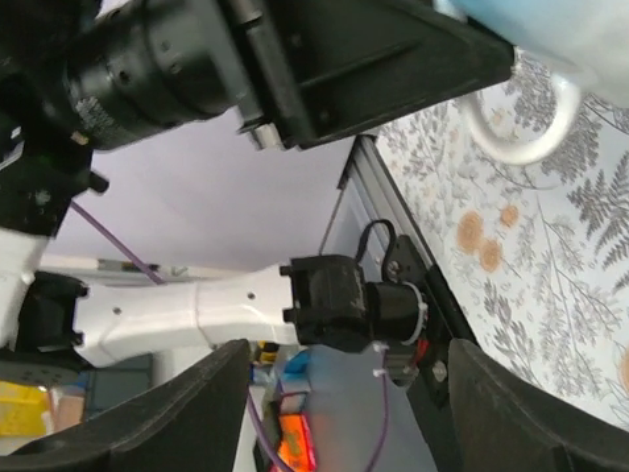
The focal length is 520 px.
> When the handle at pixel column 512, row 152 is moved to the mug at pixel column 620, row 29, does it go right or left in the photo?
right
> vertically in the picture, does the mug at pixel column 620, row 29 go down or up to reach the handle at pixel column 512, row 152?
down
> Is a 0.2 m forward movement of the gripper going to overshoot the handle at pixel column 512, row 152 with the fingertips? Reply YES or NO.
YES
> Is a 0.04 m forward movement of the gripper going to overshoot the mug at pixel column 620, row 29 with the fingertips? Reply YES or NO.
NO
